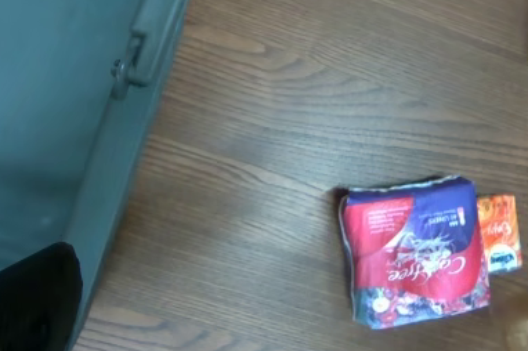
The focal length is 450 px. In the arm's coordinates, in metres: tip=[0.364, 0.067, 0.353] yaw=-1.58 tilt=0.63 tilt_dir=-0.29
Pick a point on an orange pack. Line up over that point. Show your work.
Orange pack: at (496, 212)
Going straight down, the gripper lands at: (232, 196)
Error right in the picture: about 0.264 m
Error up in the picture: about -0.013 m
Picture right, in the arm's axes = (cos(yaw), sin(yaw)) = (cos(-1.58), sin(-1.58)) = (-0.009, -1.000)
Picture up, in the arm's axes = (-sin(yaw), cos(yaw)) = (1.000, -0.009)
Move = error right * picture right + error up * picture up = 0.264 * (-0.009, -1.000) + (-0.013) * (1.000, -0.009) = (-0.015, -0.264) m
Goal = tip + move = (0.364, 0.067) + (-0.015, -0.264) = (0.349, -0.197) m
Distance to move = sqrt((-0.015)^2 + (-0.264)^2) = 0.264 m
Lined up before the move (within 0.02 m)? 0.264 >= 0.02, so no
